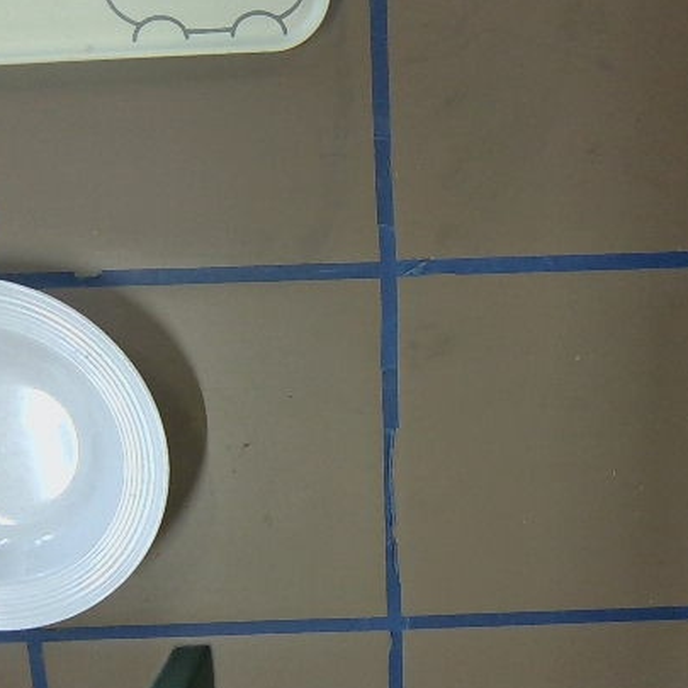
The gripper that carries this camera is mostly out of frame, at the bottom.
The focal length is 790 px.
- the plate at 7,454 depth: 498 mm
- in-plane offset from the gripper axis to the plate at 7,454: 255 mm to the left, 30 mm down
